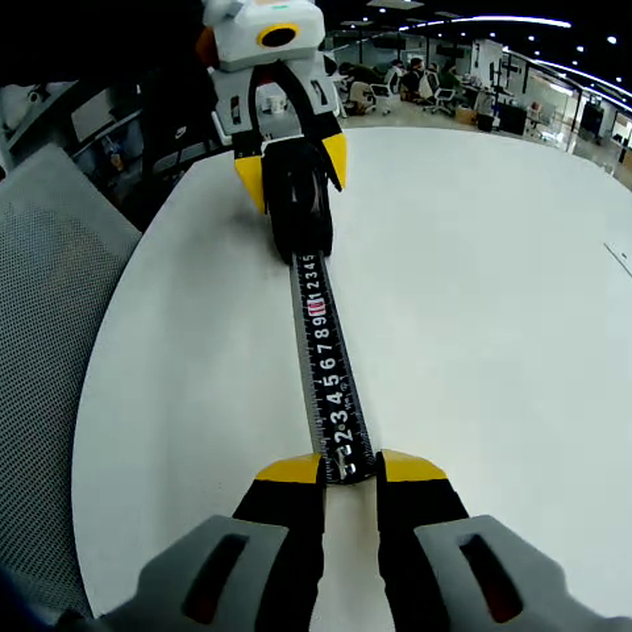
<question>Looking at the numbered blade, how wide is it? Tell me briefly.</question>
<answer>Side to side, the width of the numbered blade is about 0.025 m.</answer>
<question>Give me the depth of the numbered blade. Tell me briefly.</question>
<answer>The estimated depth of the numbered blade from the camera is 0.120 m.</answer>
